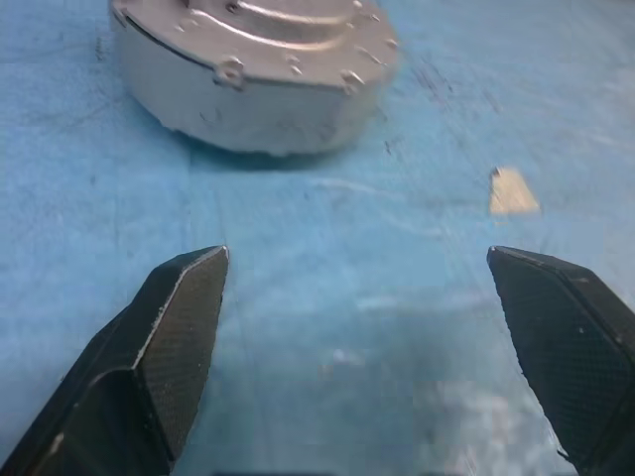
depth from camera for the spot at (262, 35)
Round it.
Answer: about 11 cm
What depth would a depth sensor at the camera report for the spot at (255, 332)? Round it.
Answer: about 10 cm
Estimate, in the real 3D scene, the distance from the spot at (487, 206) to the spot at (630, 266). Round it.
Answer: about 7 cm
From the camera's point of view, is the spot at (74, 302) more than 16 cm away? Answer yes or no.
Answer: no
